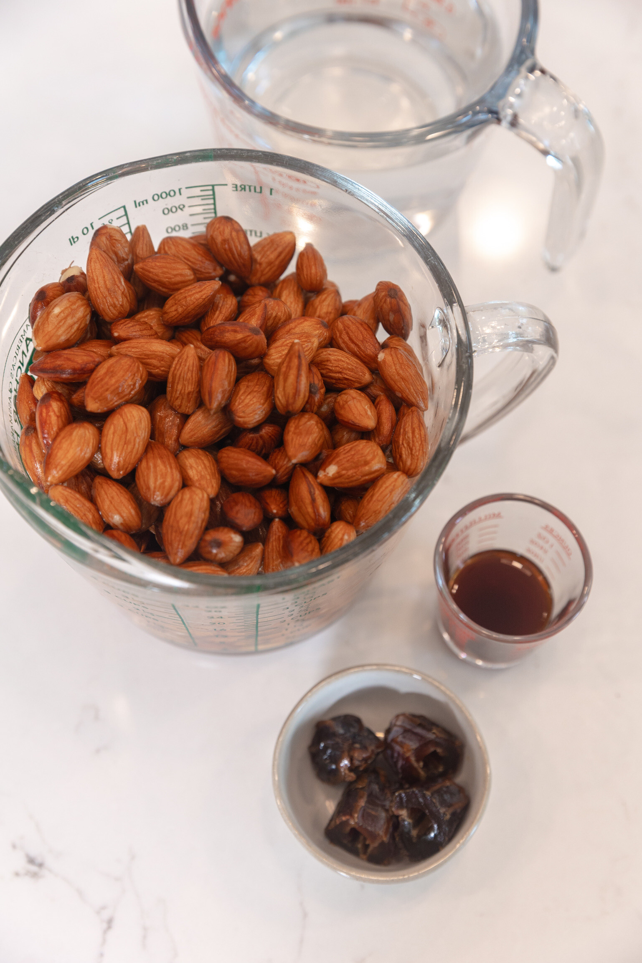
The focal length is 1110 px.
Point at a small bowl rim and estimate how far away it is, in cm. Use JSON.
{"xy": [411, 867], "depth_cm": 35.5}
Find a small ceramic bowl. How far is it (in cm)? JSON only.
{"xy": [376, 715], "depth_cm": 39.7}
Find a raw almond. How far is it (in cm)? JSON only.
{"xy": [185, 523], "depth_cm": 32.6}
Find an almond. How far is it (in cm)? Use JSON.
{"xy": [124, 439], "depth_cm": 33.3}
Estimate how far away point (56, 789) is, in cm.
39.2
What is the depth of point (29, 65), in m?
0.52
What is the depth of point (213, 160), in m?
0.38
